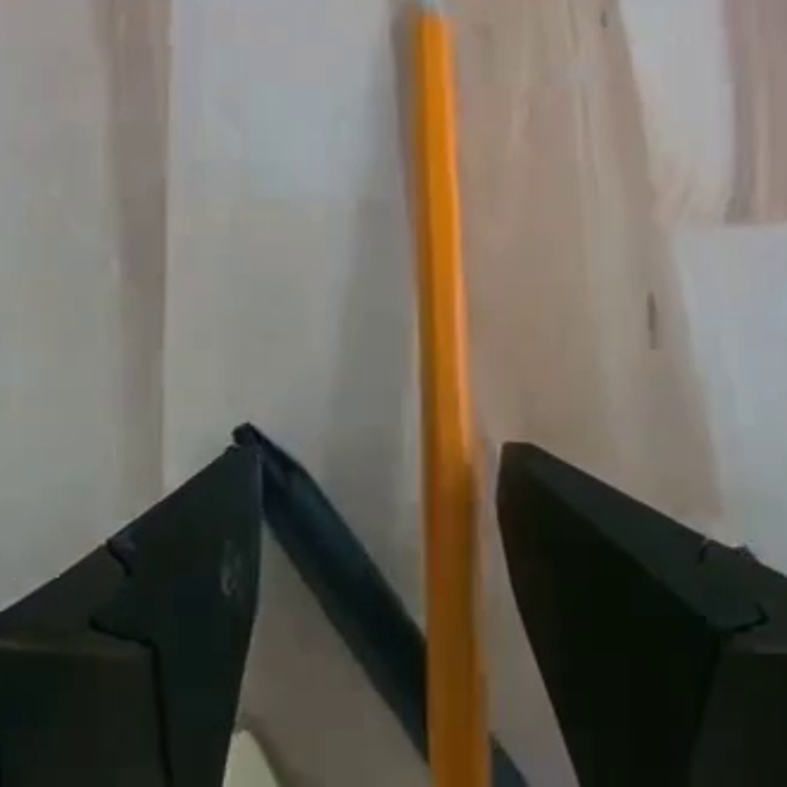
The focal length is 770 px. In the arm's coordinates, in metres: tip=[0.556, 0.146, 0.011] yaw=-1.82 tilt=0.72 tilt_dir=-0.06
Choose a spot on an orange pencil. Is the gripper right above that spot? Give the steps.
Orange pencil: at (455, 671)
Where the gripper would land: (405, 509)
Offset right in the picture ≈ 0.007 m
Offset up in the picture ≈ -0.024 m
Picture right, in the arm's axes = (cos(yaw), sin(yaw)) = (cos(-1.82), sin(-1.82)) = (-0.247, -0.969)
Picture up, in the arm's axes = (-sin(yaw), cos(yaw)) = (0.969, -0.247)
Move = offset right * picture right + offset up * picture up = 0.007 * (-0.247, -0.969) + (-0.024) * (0.969, -0.247) = (-0.025, -0.001) m
Goal = tip + move = (0.556, 0.146) + (-0.025, -0.001) = (0.531, 0.145) m
Distance to move = sqrt((-0.025)^2 + (-0.001)^2) = 0.025 m
Lined up (within 0.02 m)? 0.025 >= 0.02, so no
